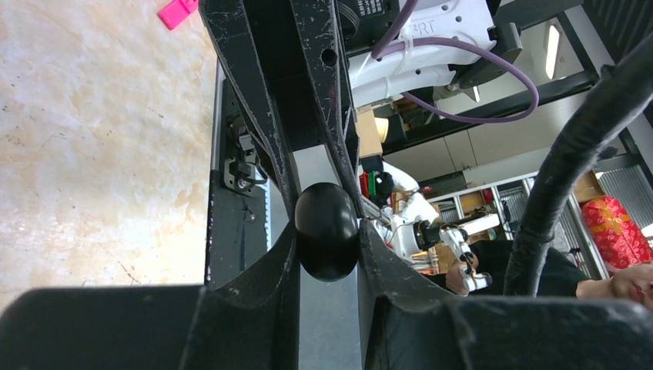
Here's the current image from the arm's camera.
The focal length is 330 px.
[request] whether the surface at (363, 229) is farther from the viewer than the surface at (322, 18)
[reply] No.
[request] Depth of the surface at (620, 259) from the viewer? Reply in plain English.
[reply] Relative to the camera, the surface at (620, 259) sits at a depth of 272.5 cm.
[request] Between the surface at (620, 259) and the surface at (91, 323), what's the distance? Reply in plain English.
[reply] Straight-line distance, the surface at (620, 259) to the surface at (91, 323): 366.6 cm.
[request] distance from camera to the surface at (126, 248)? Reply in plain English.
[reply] The surface at (126, 248) sits 33.0 cm from the camera.
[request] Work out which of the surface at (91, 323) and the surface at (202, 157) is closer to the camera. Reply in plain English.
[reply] Comparing the surface at (91, 323) and the surface at (202, 157), the smaller distance from the camera belongs to the surface at (91, 323).
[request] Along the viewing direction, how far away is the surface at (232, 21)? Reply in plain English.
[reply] The distance from the camera to the surface at (232, 21) comes out to 16.0 cm.
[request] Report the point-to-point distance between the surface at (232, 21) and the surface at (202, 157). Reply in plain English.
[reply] The surface at (232, 21) and the surface at (202, 157) are 33.1 cm apart.
